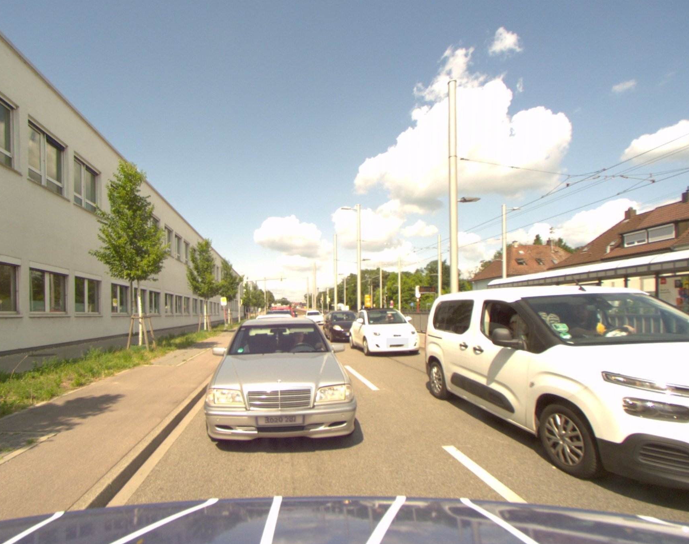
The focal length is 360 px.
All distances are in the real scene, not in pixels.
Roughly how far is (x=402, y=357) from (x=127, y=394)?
28.2 feet

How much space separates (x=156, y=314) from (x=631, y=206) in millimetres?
47655

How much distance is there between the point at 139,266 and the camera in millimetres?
10549

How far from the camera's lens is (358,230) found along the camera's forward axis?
89.6 ft

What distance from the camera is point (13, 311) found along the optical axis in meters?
9.97

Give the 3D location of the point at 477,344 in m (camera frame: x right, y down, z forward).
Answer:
(1.63, 0.95, 4.95)

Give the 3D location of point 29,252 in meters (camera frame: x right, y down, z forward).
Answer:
(-10.65, -0.75, 10.72)

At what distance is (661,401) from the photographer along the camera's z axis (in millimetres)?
2978

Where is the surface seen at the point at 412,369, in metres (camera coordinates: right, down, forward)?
(1.70, 2.63, 9.93)

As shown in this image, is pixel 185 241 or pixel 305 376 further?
pixel 185 241

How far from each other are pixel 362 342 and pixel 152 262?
293 inches

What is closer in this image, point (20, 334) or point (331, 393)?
point (331, 393)

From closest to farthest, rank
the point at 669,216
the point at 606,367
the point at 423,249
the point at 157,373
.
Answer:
the point at 606,367
the point at 157,373
the point at 423,249
the point at 669,216

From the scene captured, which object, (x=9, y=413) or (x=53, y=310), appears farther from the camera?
(x=53, y=310)

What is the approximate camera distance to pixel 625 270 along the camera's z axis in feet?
59.4

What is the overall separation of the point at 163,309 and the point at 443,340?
23.4 metres

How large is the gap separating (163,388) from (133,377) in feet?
5.02

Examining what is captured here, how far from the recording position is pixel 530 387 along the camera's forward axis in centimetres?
385

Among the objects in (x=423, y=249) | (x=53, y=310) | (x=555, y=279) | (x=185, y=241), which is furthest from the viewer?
(x=185, y=241)

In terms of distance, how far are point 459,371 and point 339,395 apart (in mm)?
2177

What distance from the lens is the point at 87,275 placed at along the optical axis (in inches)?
564

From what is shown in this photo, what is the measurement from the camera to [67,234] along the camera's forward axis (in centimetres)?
1300

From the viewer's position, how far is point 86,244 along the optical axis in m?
14.4
